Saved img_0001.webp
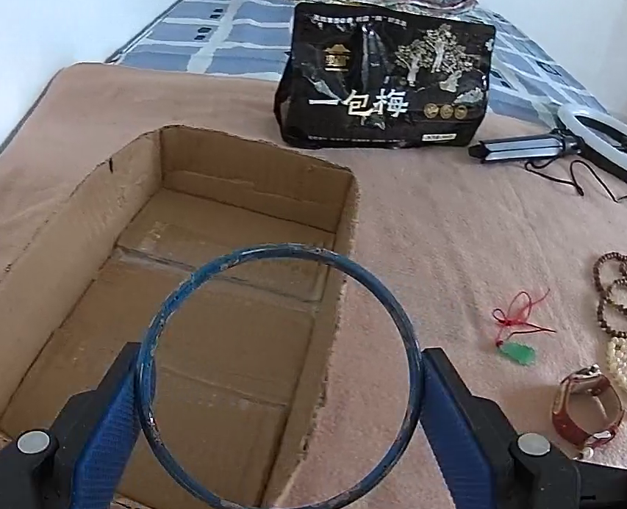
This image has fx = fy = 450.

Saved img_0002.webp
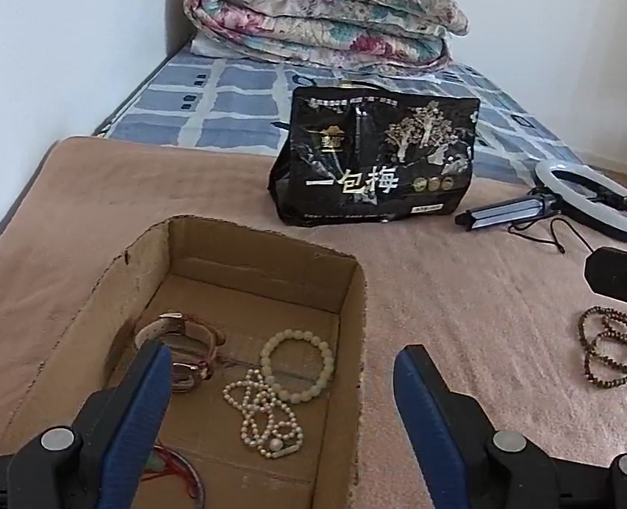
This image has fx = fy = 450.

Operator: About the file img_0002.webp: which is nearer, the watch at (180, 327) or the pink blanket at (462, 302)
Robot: watch
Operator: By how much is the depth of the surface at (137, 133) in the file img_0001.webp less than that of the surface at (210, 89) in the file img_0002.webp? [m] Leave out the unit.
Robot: 0.424
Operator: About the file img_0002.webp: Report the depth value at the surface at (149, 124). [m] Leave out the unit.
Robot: 0.676
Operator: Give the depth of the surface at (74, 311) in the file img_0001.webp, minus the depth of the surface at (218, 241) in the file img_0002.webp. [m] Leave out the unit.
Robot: -0.096
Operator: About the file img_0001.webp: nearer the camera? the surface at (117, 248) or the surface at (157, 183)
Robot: surface at (117, 248)
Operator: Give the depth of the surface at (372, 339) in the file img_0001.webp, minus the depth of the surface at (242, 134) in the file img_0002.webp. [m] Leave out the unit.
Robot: -0.387
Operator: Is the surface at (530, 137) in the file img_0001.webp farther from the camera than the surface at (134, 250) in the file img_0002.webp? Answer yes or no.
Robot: Yes.
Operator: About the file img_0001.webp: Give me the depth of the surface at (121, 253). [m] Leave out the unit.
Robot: 0.307
